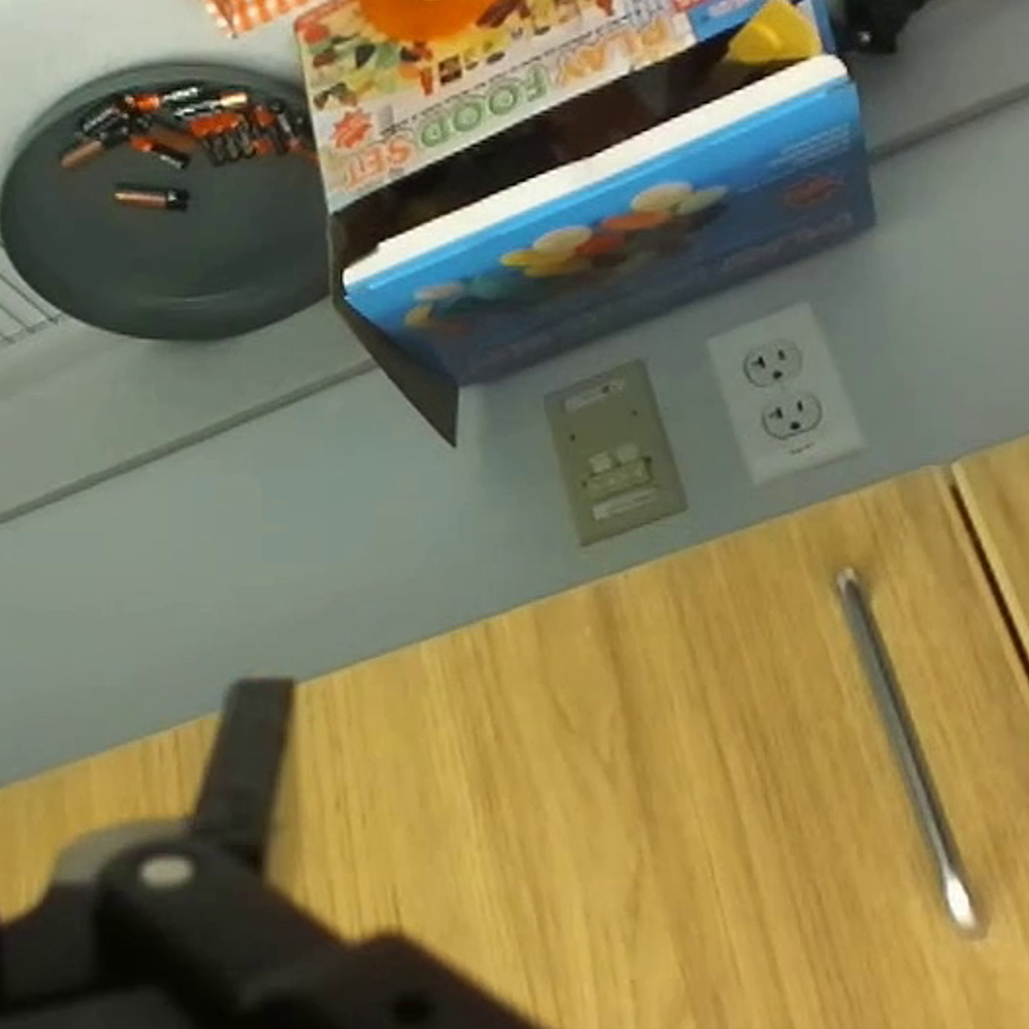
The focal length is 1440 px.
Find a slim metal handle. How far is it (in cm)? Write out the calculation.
Pixel: (851, 589)
Edge pixels: (846, 569), (972, 935)
Span in the image = sqrt((972 - 846)**2 + (935 - 569)**2) = 387 px
Real span ~ 11.2 cm
Distance from the camera = focal length * real span / span in the image = 1440 * 11.2 / 387 = 41.7 cm
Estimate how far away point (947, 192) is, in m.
0.883
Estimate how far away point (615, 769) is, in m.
0.457
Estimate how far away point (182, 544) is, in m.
1.070
